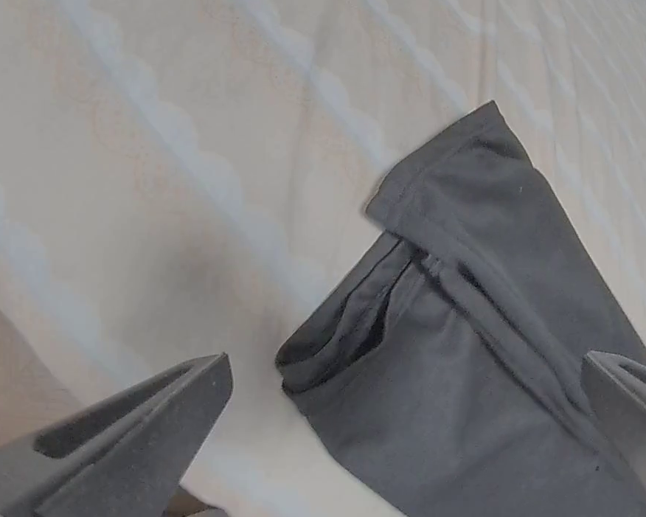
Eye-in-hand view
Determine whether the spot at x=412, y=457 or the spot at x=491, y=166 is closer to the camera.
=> the spot at x=412, y=457
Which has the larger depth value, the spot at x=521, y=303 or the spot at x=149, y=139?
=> the spot at x=521, y=303
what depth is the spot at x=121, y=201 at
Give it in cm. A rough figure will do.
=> 15 centimeters
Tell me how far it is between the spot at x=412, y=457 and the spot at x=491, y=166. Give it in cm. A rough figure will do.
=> 17 centimeters
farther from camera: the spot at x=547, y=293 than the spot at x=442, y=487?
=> yes
